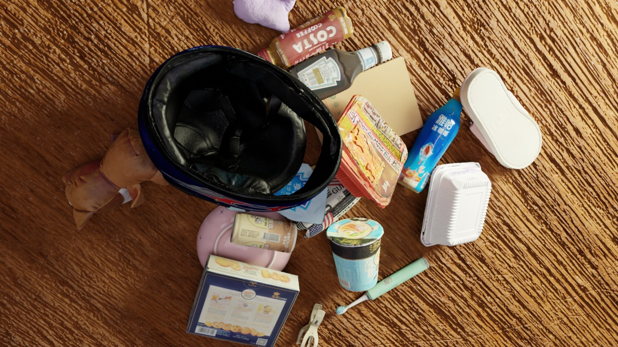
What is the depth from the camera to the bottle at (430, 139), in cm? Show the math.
Edge pixels: (459, 88), (401, 184)
Physical span across the view ≈ 22.2 cm
Span in the image = sqrt((459 - 401)^2 + (184 - 88)^2) = 112 px
Focal length ≈ 440 px
Depth = focal length * physical span / span in the image = 440 * 22.2 / 112 = 87.2 cm
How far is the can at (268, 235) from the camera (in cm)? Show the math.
Edge pixels: (233, 227), (296, 239)
Physical span across the view ≈ 12.0 cm
Span in the image = sqrt((296 - 233)^2 + (239 - 227)^2) = 64 px
Depth = focal length * physical span / span in the image = 440 * 12.0 / 64 = 82.5 cm
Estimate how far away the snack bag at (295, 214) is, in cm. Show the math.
Edge pixels: (229, 206), (319, 223)
Physical span across the view ≈ 17.2 cm
Span in the image = sqrt((319 - 229)^2 + (223 - 206)^2) = 92 px
Depth = focal length * physical span / span in the image = 440 * 17.2 / 92 = 82.3 cm
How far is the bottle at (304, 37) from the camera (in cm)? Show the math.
Edge pixels: (266, 60), (350, 18)
Physical span across the view ≈ 16.7 cm
Span in the image = sqrt((350 - 266)^2 + (60 - 18)^2) = 94 px
Depth = focal length * physical span / span in the image = 440 * 16.7 / 94 = 78.2 cm
